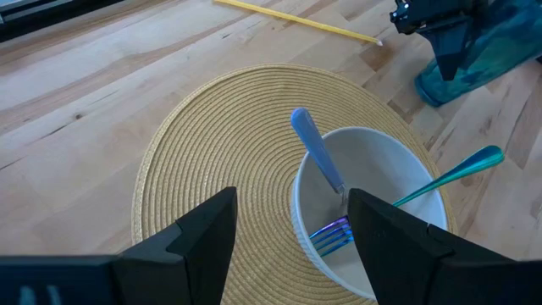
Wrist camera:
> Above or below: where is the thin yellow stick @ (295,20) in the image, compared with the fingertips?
above
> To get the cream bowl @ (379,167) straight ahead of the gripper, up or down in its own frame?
down
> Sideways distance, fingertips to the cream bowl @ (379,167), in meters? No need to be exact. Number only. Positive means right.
0.12
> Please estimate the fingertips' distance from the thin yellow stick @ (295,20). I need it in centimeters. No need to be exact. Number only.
43
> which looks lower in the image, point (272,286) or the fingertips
point (272,286)
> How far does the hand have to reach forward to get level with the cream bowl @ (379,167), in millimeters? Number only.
204
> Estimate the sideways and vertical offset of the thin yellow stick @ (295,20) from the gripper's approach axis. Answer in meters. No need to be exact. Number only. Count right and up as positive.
(0.03, 0.11)
